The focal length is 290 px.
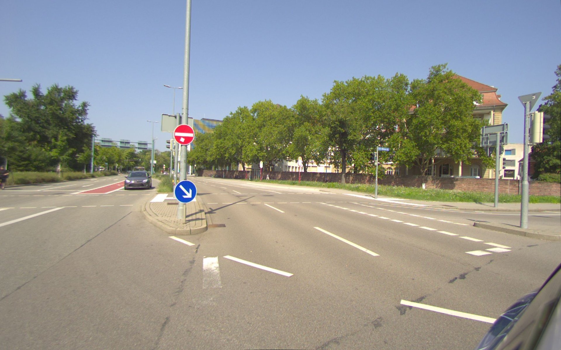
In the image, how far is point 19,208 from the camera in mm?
11036

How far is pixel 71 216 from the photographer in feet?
30.7

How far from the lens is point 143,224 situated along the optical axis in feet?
26.4

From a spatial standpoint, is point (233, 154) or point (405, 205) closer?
point (405, 205)

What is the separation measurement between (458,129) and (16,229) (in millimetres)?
47445

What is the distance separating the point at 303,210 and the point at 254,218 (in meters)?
2.87

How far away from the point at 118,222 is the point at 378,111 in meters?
44.5

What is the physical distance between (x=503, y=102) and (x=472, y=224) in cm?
5609

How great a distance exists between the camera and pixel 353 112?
3716 cm

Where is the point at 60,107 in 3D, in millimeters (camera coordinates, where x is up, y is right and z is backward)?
(13195, -46112, -61810)

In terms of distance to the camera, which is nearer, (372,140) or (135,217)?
(135,217)

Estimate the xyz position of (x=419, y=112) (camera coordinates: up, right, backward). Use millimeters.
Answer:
(9584, 23902, -48606)

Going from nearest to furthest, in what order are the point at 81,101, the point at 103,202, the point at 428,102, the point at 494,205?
the point at 103,202 → the point at 494,205 → the point at 428,102 → the point at 81,101

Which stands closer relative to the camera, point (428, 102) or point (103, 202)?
point (103, 202)

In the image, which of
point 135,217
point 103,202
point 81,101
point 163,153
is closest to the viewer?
point 163,153

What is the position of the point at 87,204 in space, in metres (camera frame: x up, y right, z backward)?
(-1.37, -8.07, -12.37)

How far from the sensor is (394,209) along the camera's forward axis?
41.0 feet

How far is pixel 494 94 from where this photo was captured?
53.0 meters

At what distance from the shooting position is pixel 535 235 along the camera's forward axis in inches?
284

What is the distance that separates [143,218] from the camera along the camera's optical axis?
9.07 meters

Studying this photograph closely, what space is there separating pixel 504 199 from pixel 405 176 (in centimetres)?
2599

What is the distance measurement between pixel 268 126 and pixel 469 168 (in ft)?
127

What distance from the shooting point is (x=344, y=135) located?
3386cm
